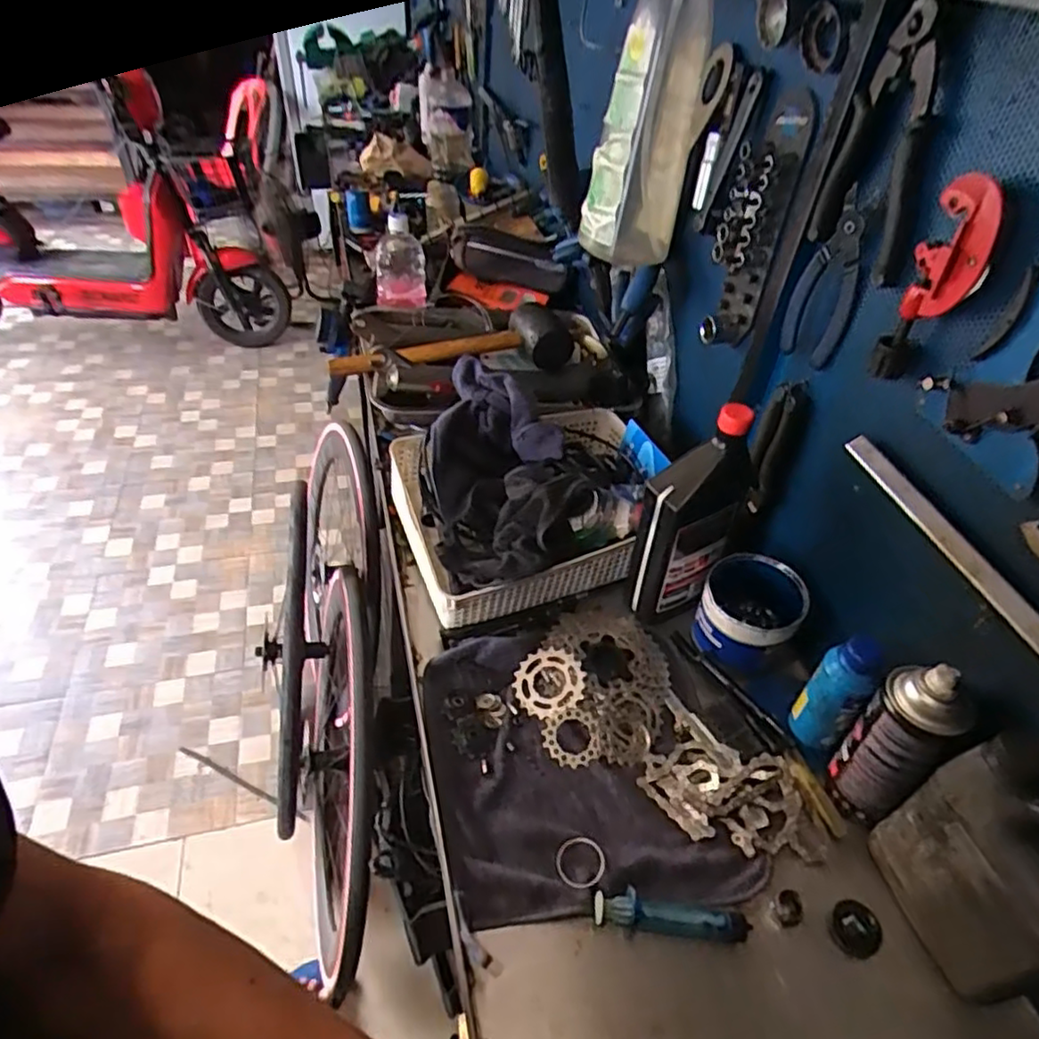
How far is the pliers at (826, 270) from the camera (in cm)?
62.4
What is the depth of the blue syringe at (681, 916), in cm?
53.0
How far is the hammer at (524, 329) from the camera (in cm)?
92.7
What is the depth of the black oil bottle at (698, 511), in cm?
69.5
